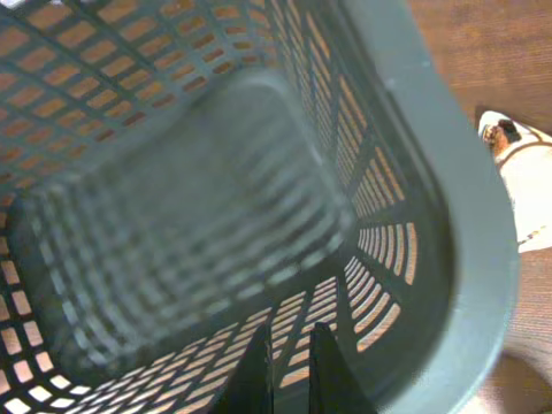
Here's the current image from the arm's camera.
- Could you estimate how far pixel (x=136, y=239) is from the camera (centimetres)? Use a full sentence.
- The range from the camera to pixel (x=136, y=239) is 40.9 cm.
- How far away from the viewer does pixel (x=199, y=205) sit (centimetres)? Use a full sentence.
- As far as I can tell, pixel (x=199, y=205) is 39.5 cm from the camera.
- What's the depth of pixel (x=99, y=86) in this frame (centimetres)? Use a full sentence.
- The image puts pixel (x=99, y=86) at a depth of 33.6 cm.
